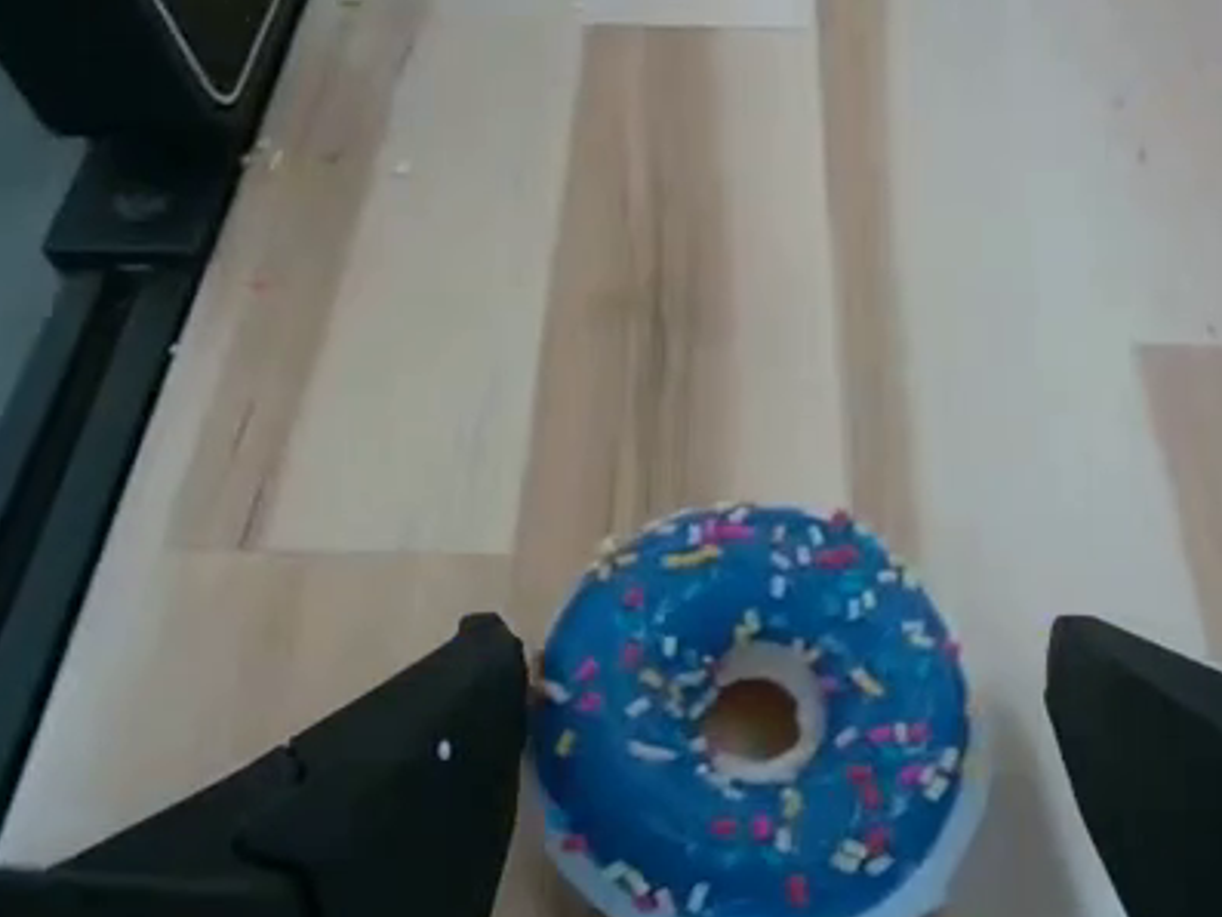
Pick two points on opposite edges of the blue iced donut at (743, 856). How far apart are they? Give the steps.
Physical span ~ 4.3 cm
Edges: (537, 761), (966, 718)
Span in pixels = sqrt((966 - 537)**2 + (761 - 718)**2) = 431 px
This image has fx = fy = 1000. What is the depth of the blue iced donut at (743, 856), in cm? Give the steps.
Depth = focal length * physical span / span in pixels = 1000 * 4.3 / 431 = 10.0 cm
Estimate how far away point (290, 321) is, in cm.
14.8
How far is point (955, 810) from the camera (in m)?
0.097
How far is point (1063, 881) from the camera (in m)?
0.107
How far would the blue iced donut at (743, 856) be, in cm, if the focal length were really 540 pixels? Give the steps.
Depth = focal length * physical span / span in pixels = 540 * 4.3 / 431 = 5.4 cm
